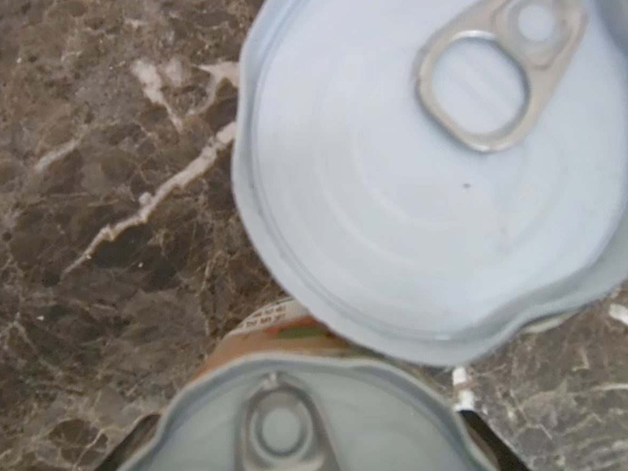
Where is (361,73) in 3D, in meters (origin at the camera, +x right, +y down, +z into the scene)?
(0.008, -0.027, 0.063)

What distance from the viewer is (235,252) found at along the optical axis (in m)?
0.12

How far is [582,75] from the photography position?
6.2 cm

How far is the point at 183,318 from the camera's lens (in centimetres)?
12.4

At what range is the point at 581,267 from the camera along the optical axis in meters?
0.06

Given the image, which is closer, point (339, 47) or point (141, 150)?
point (339, 47)

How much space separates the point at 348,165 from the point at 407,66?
0.77 inches

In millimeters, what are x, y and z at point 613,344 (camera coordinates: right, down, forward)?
(100, 34, 121)

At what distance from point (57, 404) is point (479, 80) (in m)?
0.15

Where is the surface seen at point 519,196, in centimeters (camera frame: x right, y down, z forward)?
(3.6, -0.6, 6.3)

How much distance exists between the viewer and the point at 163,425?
0.224 ft

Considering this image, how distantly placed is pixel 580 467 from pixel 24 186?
20.9cm

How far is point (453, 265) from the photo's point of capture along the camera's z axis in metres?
0.06

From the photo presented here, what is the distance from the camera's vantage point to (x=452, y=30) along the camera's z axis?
0.06 m

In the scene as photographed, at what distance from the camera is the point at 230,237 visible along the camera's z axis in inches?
4.88

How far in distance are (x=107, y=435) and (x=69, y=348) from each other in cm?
3.1

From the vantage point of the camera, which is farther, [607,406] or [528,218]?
[607,406]

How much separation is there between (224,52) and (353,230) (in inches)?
3.69

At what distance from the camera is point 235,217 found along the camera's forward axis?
0.12 metres

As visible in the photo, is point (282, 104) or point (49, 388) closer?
point (282, 104)

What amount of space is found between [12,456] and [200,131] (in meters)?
0.12
